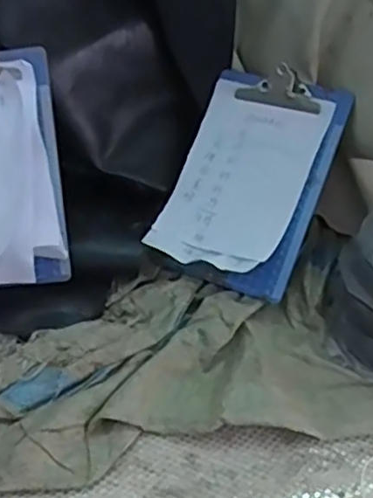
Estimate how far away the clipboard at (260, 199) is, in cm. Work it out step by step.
Endpoints: (286, 66), (205, 280)
Physical size ≈ 22.9 cm
Size in pixels = √((286 - 205)² + (280 - 66)²) = 229 px
Focal length ≈ 660 px
Depth = focal length · physical size / size in pixels = 660 · 22.9 / 229 = 66.0 cm
